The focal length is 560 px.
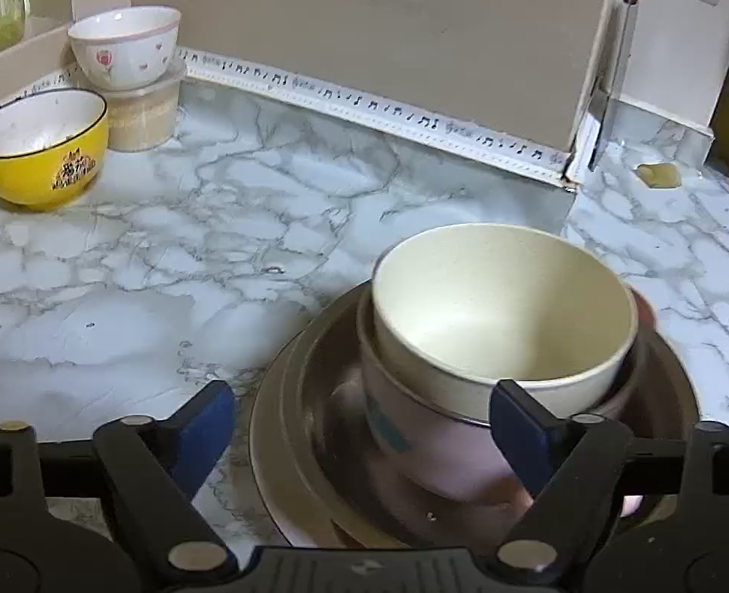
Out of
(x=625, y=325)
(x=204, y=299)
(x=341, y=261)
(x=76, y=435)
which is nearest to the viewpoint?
(x=625, y=325)

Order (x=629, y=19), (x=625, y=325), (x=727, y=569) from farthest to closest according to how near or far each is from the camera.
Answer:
(x=629, y=19), (x=625, y=325), (x=727, y=569)

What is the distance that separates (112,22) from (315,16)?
218 millimetres

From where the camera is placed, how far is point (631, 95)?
0.584 m

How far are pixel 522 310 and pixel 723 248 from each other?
0.361 meters

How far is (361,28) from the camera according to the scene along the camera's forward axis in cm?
44.2

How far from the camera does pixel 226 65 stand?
20.85 inches

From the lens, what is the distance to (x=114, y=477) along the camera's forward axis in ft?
0.257

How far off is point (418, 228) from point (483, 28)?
0.172m

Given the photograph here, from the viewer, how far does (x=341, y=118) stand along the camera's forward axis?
0.489 meters

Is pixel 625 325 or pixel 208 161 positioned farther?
pixel 208 161

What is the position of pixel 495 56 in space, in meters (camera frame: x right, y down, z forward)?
(0.103, -0.186, 0.404)

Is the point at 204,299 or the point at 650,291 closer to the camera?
the point at 204,299

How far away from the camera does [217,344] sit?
0.358m

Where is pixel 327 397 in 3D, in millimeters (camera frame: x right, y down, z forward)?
(-17, 48, 264)

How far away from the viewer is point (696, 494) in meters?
0.069

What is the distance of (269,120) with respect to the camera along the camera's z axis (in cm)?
52.8

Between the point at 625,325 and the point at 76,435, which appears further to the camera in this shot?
the point at 76,435

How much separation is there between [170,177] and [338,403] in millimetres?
323

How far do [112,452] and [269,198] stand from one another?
0.411m

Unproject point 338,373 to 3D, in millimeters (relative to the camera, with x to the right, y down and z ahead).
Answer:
(-13, 38, 274)

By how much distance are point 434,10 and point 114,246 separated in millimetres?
317

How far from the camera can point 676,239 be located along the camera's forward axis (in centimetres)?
48.8
